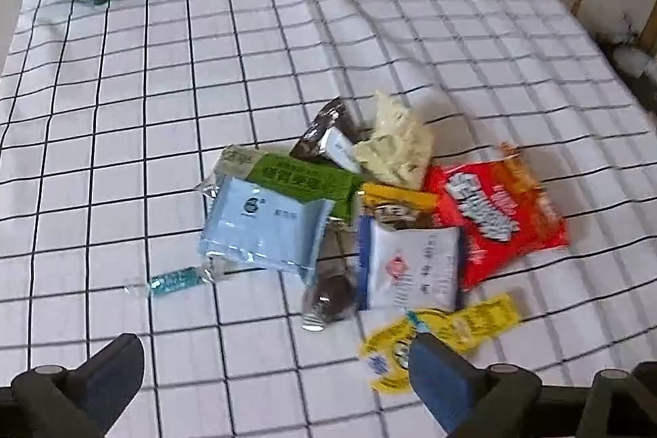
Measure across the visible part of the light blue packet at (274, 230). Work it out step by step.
Physical size ≈ 8.2 cm
Edges: (209, 213), (320, 243)
Size in pixels = √((320 − 209)² + (243 − 213)²) = 115 px
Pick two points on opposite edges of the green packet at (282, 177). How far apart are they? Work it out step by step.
Physical size ≈ 10.6 cm
Edges: (219, 158), (352, 199)
Size in pixels = √((352 − 219)² + (199 − 158)²) = 139 px
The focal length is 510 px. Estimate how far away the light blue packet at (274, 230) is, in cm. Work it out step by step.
Distance = focal length × physical size ÷ size in pixels = 510 × 8.2 ÷ 115 = 36.4 cm
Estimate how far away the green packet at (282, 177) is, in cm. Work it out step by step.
Distance = focal length × physical size ÷ size in pixels = 510 × 10.6 ÷ 139 = 38.9 cm
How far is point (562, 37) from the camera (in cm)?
49.6
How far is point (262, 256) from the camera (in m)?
0.344
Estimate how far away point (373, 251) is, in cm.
32.8
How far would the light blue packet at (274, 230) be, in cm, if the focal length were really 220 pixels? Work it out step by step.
Distance = focal length × physical size ÷ size in pixels = 220 × 8.2 ÷ 115 = 15.7 cm
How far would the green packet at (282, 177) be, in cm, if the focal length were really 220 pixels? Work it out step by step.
Distance = focal length × physical size ÷ size in pixels = 220 × 10.6 ÷ 139 = 16.8 cm
